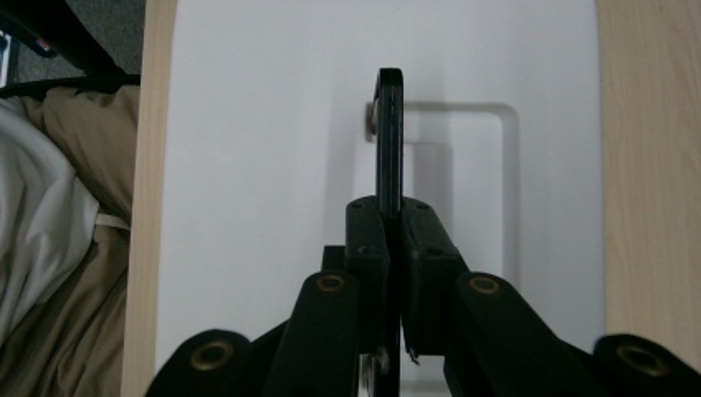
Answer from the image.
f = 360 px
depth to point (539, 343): 57 millimeters
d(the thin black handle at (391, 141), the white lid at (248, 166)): 235 millimeters
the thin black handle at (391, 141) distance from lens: 100 millimeters
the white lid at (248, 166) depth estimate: 312 millimeters
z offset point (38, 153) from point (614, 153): 79 millimeters
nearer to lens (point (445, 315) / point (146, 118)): point (445, 315)
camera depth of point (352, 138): 312 millimeters
